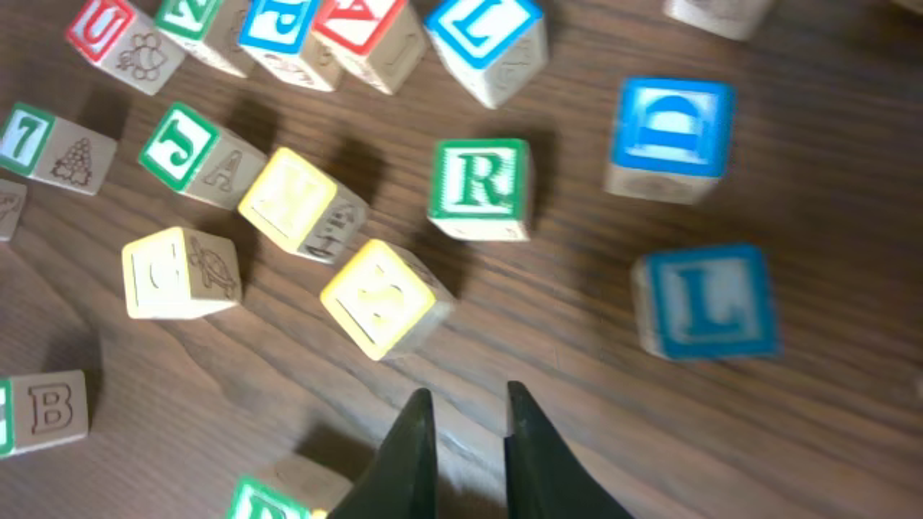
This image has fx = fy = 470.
**Question:** Turn this picture upside down. Is the blue cube at (671, 143) then on the left or right of the yellow cube at (299, 206)?
**Answer:** left

**Question:** Reading the image from left to right, which do you come to first, the yellow cube at (299, 206) or the blue cube at (671, 143)?
**Answer:** the yellow cube

**Question:** Treating the picture as a map oriented with south at the top, which is further south: the blue-framed cube at (703, 300) or the blue cube at (671, 143)?
**Answer:** the blue cube

